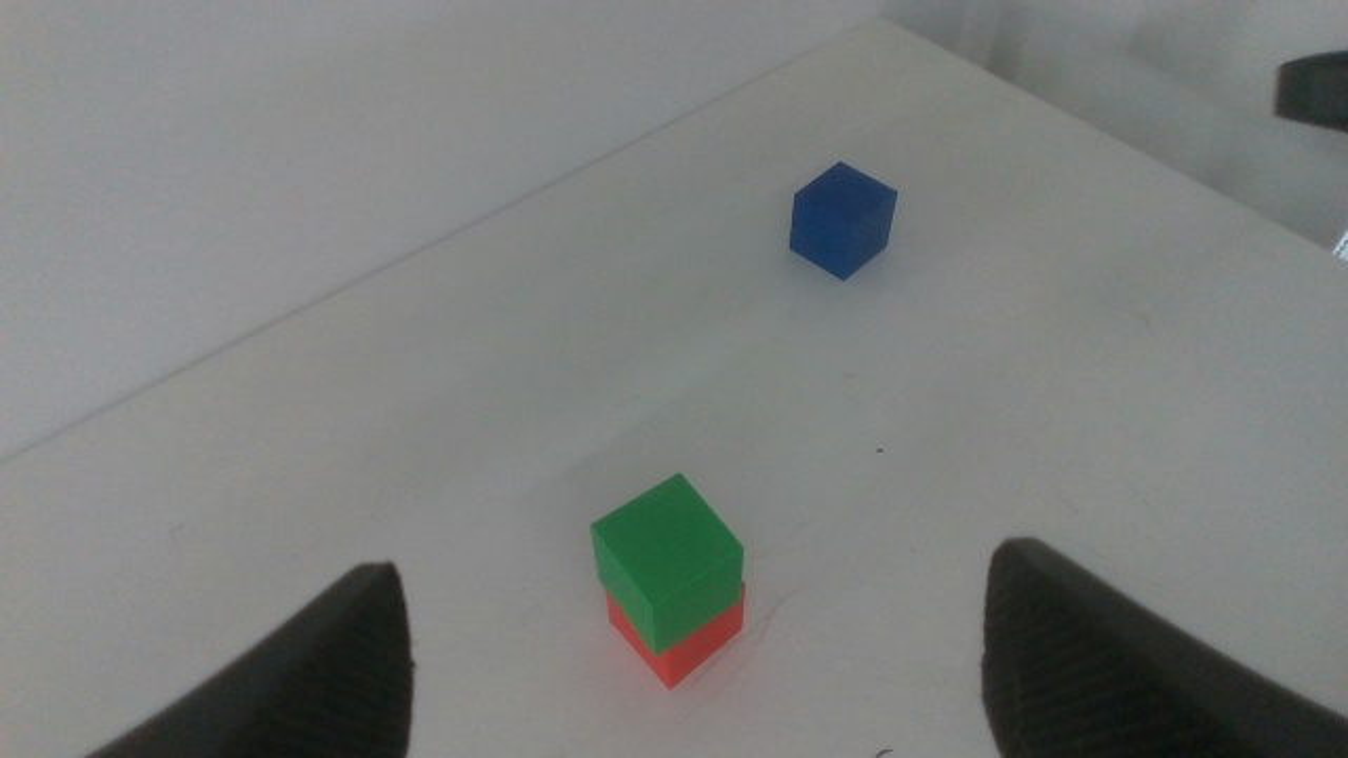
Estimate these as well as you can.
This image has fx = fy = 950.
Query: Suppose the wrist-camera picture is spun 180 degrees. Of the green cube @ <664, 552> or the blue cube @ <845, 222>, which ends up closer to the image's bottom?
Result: the blue cube
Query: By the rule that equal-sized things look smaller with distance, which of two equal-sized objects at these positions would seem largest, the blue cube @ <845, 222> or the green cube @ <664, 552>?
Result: the green cube
